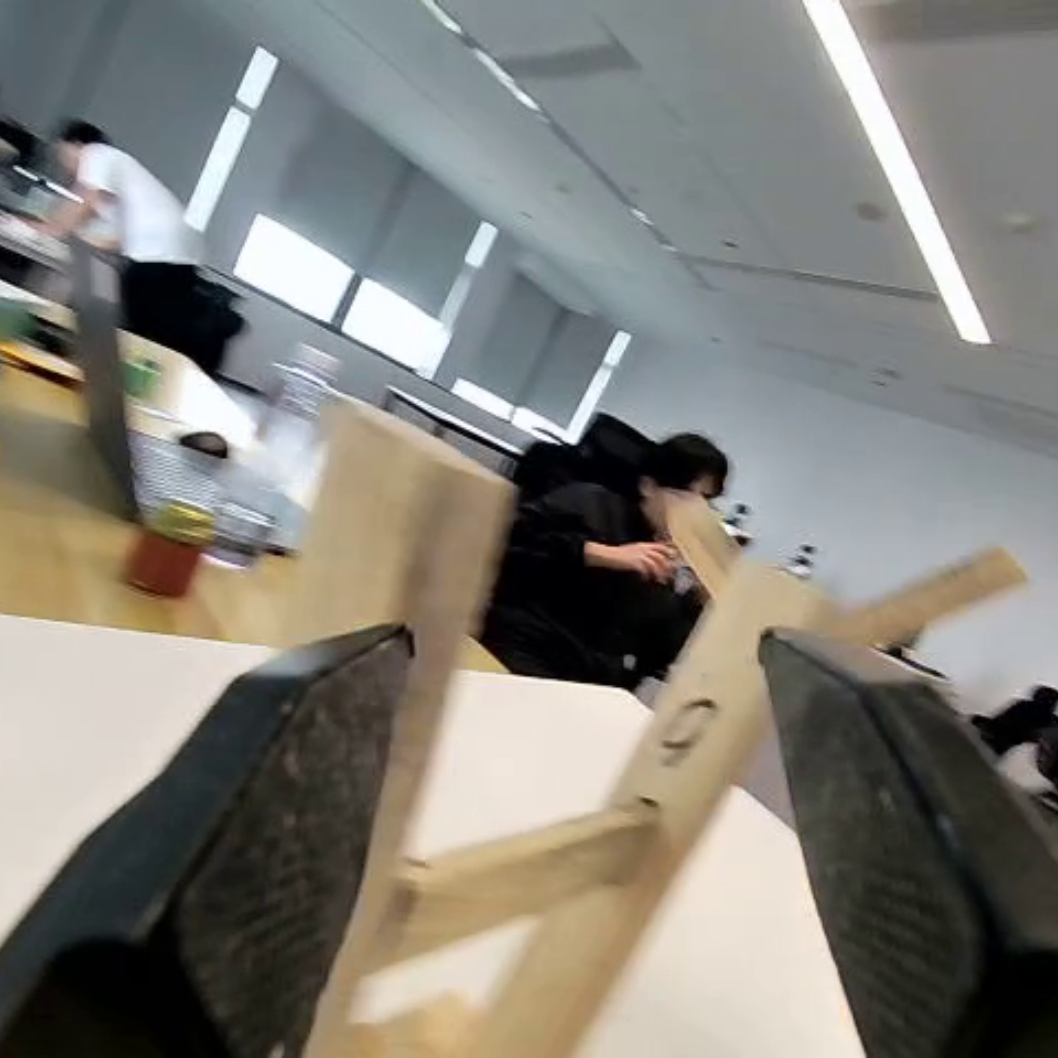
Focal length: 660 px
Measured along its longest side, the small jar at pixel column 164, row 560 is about 7.3cm.
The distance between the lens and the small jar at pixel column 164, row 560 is 51.1cm.
